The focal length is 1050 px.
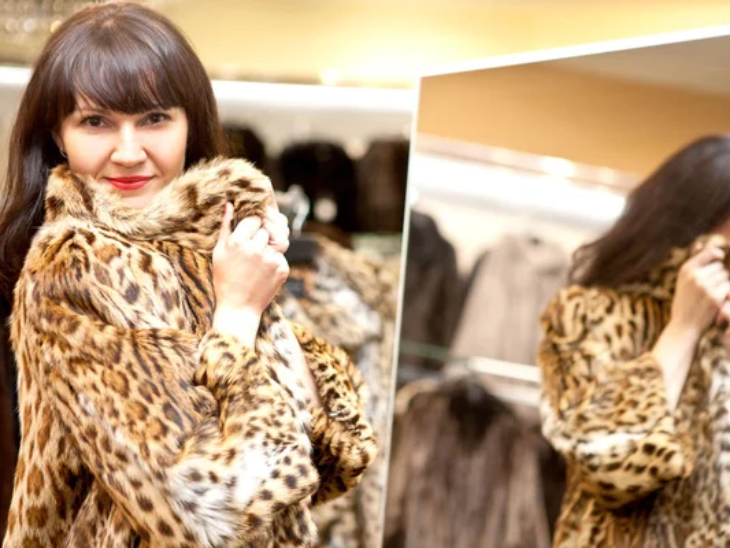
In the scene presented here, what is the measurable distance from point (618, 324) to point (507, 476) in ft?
1.90

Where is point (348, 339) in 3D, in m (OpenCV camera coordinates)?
(-0.04, 0.17, 2.72)

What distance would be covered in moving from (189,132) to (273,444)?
51cm

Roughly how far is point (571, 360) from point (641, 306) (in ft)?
0.65

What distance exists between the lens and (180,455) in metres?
1.30

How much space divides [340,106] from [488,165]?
1.03 meters

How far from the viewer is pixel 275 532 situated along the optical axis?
1.45 m

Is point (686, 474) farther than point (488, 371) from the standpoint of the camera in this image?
No

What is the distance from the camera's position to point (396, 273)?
115 inches

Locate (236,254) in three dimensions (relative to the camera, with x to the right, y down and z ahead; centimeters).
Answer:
(-18, -3, 147)

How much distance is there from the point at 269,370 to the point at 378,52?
268 cm

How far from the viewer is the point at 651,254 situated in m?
1.97

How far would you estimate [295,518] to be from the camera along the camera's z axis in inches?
58.2

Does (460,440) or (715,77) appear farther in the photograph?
(460,440)

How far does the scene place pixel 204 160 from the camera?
157 centimetres

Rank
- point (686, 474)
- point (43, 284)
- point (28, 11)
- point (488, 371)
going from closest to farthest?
point (43, 284)
point (686, 474)
point (488, 371)
point (28, 11)

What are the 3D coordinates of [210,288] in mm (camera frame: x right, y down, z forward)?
(-220, 20, 1491)

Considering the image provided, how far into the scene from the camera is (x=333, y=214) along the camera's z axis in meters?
3.33

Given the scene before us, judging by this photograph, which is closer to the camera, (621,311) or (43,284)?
(43,284)

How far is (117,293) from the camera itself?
137 centimetres

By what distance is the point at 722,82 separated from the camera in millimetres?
1856

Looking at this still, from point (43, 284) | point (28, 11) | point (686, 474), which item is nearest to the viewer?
point (43, 284)

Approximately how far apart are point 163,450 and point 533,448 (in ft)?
3.88
